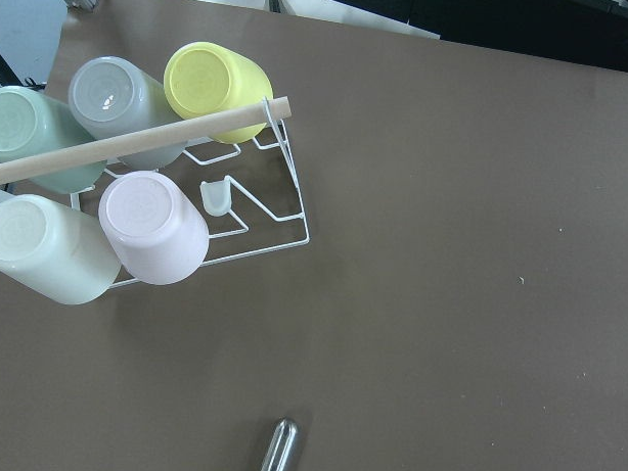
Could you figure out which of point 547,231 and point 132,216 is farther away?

point 547,231

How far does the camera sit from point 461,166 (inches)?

18.9in

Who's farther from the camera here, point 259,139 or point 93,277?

point 259,139

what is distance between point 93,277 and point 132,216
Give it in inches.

3.1in

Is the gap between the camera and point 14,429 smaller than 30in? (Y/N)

Y

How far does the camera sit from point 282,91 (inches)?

19.8in

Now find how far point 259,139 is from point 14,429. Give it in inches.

14.6in

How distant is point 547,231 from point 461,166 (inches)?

4.1in

